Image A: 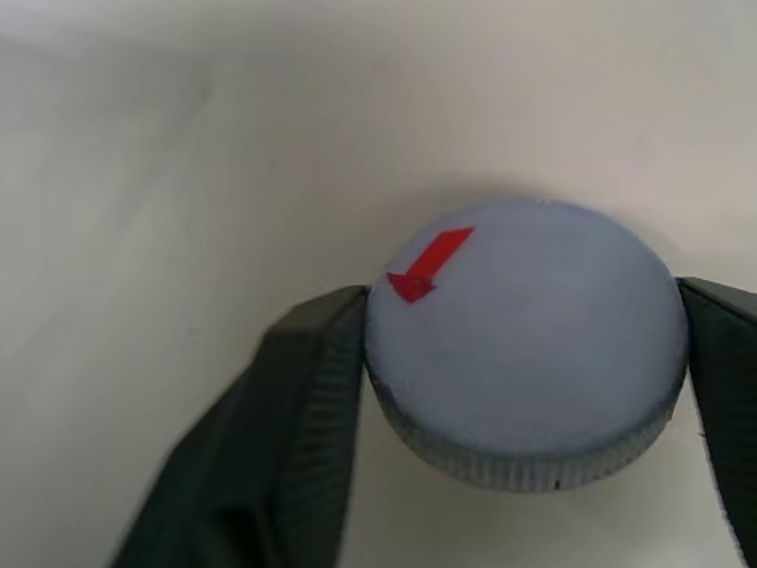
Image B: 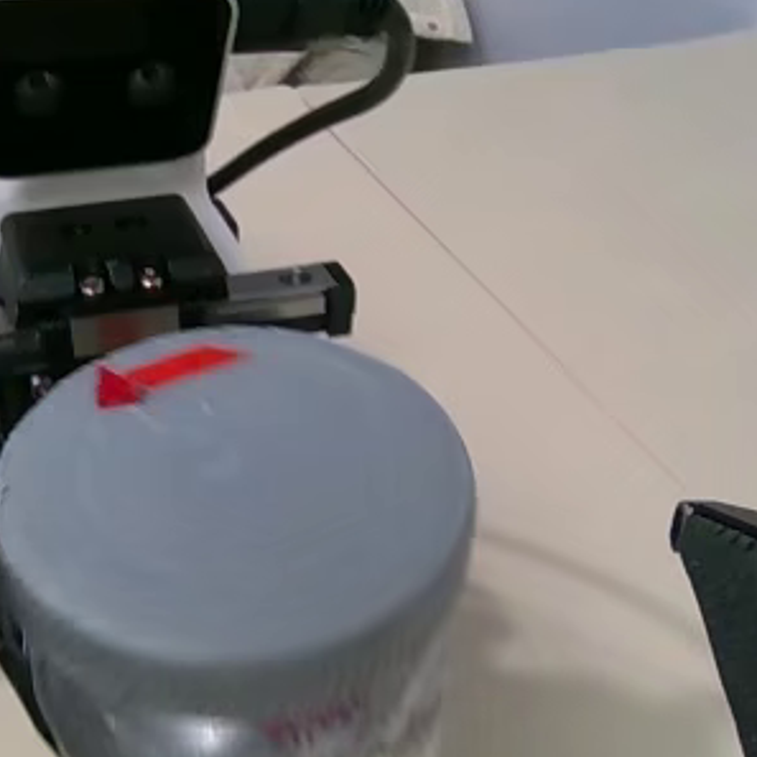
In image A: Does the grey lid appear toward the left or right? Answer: Right
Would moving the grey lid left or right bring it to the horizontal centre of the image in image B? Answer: Right
